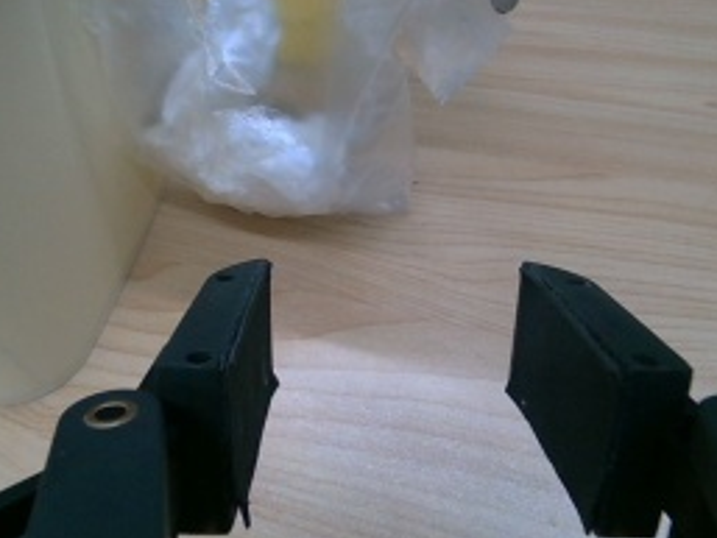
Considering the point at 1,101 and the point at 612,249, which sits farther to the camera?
the point at 612,249

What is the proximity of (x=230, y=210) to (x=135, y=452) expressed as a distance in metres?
0.223

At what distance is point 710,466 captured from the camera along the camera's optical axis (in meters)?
0.065

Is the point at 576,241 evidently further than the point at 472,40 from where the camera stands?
Yes

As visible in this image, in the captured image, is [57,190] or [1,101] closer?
[1,101]

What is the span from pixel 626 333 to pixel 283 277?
0.181 metres

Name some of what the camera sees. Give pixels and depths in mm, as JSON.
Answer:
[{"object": "crinkly plastic bag", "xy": [297, 71], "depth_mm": 205}]

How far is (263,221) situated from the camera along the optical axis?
0.269 meters

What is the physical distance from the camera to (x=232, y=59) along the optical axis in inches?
8.04

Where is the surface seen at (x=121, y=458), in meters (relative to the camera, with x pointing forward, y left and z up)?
(0.060, 0.024, -0.019)

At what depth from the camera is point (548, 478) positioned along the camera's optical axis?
184mm

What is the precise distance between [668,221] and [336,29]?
155 millimetres

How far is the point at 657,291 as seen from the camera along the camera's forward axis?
22.4 cm

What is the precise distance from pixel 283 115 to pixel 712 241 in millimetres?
171

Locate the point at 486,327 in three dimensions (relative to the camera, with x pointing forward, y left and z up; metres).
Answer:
(0.221, -0.046, -0.021)

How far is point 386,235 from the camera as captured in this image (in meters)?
0.256

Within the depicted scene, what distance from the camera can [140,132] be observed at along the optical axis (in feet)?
0.754

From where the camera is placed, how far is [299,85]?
20.7 centimetres
